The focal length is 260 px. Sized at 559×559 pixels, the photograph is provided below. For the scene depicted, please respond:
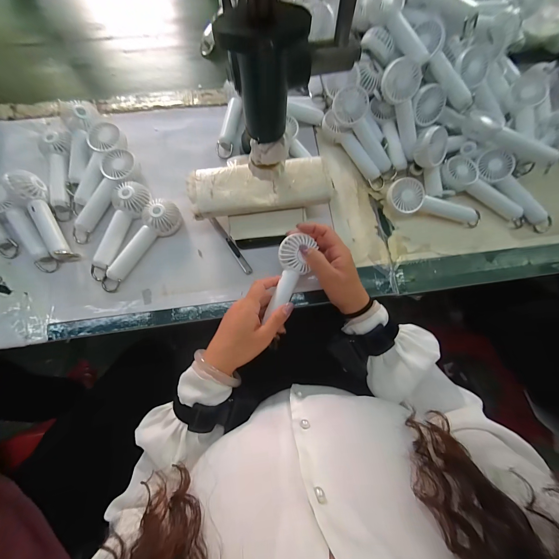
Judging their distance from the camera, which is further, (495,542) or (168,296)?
(168,296)

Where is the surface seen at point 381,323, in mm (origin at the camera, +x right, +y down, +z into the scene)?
(139, 60, 351)

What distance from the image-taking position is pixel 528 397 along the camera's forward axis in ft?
1.96

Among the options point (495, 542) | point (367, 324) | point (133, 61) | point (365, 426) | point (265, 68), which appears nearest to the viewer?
point (495, 542)

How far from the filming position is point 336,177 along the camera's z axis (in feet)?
1.50

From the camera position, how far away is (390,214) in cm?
44.3

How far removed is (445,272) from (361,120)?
0.29m

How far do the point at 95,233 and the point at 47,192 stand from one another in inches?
3.83

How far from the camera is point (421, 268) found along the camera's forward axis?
41.8cm

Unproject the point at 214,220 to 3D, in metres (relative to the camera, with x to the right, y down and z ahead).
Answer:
(-0.108, -0.097, 0.428)

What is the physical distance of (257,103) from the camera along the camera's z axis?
24.6 cm

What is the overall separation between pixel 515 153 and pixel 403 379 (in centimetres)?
42.5

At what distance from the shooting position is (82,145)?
17.01 inches

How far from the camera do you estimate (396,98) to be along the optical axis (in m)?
0.42

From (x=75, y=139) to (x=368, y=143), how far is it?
19.60 inches

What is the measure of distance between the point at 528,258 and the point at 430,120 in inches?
11.24

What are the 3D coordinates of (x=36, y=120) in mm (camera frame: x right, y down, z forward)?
(-446, -292, 473)

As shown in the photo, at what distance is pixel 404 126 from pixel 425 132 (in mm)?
46

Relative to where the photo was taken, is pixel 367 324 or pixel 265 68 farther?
pixel 367 324

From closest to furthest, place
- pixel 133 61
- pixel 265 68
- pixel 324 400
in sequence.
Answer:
pixel 265 68 < pixel 324 400 < pixel 133 61

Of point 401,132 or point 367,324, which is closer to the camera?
point 367,324

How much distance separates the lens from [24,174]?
395mm

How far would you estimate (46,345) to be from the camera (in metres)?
1.04
